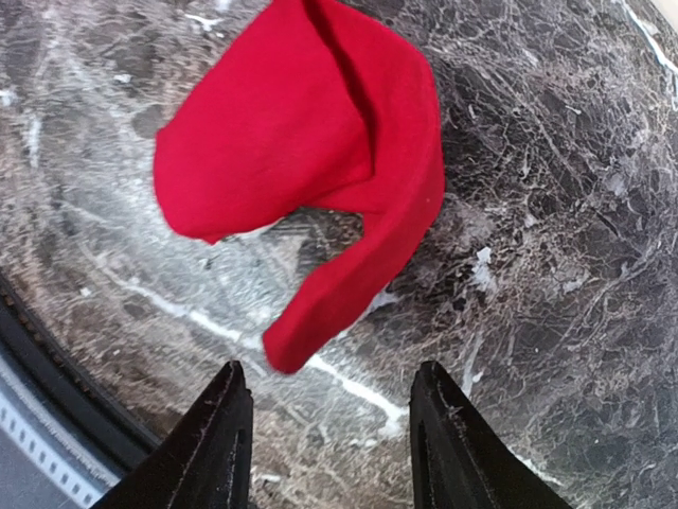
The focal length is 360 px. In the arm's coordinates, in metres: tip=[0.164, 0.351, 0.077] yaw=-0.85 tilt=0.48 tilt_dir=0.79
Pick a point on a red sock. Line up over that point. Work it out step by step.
Red sock: at (316, 113)
Where the gripper would land: (339, 310)
Offset right in the picture ≈ -0.006 m
Offset up in the picture ≈ 0.068 m
Picture right, in the arm's axes = (cos(yaw), sin(yaw)) = (cos(-0.85), sin(-0.85)) = (0.660, -0.751)
Picture up, in the arm's axes = (-sin(yaw), cos(yaw)) = (0.751, 0.660)
Move = offset right × picture right + offset up × picture up = -0.006 × (0.660, -0.751) + 0.068 × (0.751, 0.660) = (0.047, 0.049) m
Target = tip + move = (0.164, 0.351) + (0.047, 0.049) = (0.211, 0.400) m
Distance to move = √(0.047² + 0.049²) = 0.068 m
Lined up already (within 0.02 m)? 0.068 ≥ 0.02, so no
